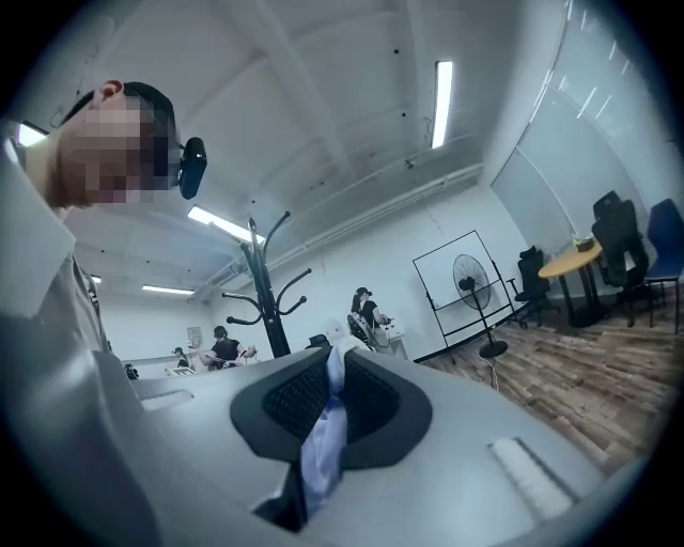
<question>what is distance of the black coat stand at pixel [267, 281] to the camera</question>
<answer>That's 0.517 m.</answer>
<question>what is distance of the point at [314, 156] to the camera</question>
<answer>That's 2.346 m.</answer>
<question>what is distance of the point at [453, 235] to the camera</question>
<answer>That's 2.606 m.</answer>
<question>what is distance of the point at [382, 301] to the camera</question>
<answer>That's 2.869 m.</answer>
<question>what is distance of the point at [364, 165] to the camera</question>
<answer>That's 2.839 m.</answer>
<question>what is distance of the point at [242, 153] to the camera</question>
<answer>That's 1.806 m.</answer>
